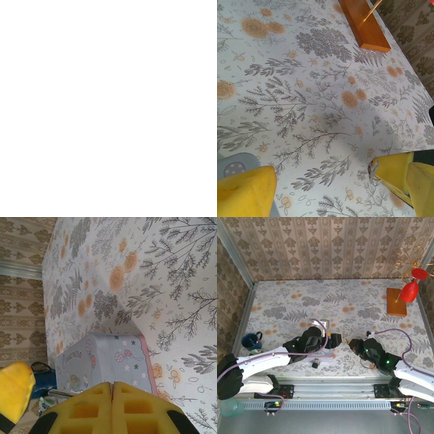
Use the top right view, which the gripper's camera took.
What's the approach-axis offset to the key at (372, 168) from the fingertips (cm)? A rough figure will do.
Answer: 5 centimeters along the approach axis.
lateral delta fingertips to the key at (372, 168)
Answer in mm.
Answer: It comes to 30 millimeters right.
